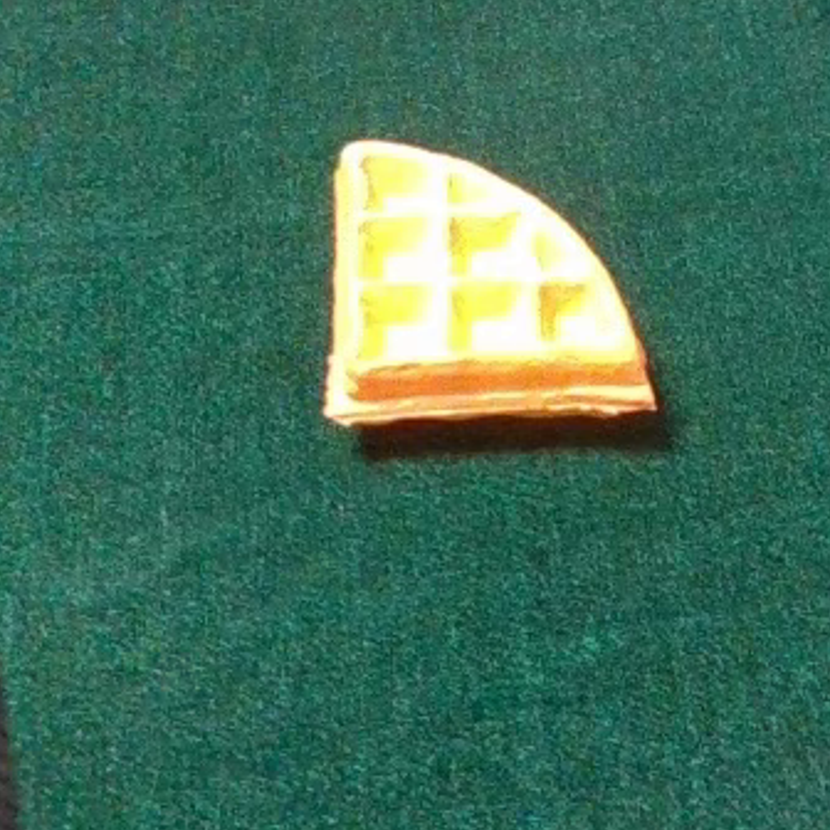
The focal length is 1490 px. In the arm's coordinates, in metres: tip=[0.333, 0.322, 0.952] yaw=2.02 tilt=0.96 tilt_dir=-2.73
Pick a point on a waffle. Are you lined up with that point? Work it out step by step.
Waffle: pixel (480, 292)
Spot straight below the gripper: below the image
Offset right in the image ≈ -0.006 m
Offset up in the image ≈ 0.190 m
Image right, in the arm's axes = (cos(yaw), sin(yaw)) = (cos(2.02), sin(2.02)) = (-0.434, 0.901)
Image up, in the arm's axes = (-sin(yaw), cos(yaw)) = (-0.901, -0.434)
Move = offset right * image right + offset up * image up = -0.006 * (-0.434, 0.901) + 0.190 * (-0.901, -0.434) = (-0.169, -0.088) m
Target = tip + move = (0.333, 0.322) + (-0.169, -0.088) = (0.164, 0.234) m
Length of the move = sqrt((-0.169)^2 + (-0.088)^2) = 0.191 m
Lined up (within 0.02 m)? 0.191 >= 0.02, so no
